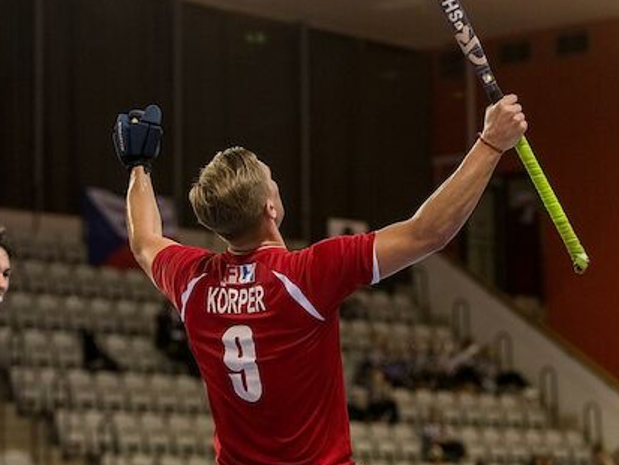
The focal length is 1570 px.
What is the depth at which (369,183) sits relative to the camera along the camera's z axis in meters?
23.6

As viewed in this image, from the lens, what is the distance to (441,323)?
22791mm

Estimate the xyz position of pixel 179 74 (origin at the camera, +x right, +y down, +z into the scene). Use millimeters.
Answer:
(-1801, -2184, 21713)

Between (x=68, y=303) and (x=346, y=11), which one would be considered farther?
(x=346, y=11)

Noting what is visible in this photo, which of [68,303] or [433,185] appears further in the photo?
[433,185]

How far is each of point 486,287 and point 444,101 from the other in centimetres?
316

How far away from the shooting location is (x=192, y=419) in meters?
16.3

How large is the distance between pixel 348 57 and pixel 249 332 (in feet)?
64.5

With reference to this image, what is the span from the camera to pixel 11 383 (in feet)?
51.2

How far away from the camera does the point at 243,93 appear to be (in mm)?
22345

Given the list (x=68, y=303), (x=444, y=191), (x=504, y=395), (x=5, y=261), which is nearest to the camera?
(x=444, y=191)

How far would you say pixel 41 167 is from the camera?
2004 cm

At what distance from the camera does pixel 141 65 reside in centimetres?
2122

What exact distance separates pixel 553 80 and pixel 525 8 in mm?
1257

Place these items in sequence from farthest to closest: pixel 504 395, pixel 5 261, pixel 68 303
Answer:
pixel 504 395 > pixel 68 303 > pixel 5 261

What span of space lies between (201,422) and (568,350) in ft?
22.4

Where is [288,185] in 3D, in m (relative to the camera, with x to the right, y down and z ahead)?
(-0.30, -0.68, 22.75)

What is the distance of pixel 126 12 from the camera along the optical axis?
69.2 feet

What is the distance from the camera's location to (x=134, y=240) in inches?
189

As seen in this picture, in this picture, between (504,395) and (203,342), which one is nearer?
(203,342)

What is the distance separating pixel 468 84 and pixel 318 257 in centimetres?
1991

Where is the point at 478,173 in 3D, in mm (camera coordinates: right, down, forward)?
(414, -145, 3862)

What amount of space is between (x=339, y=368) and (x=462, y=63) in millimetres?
19943
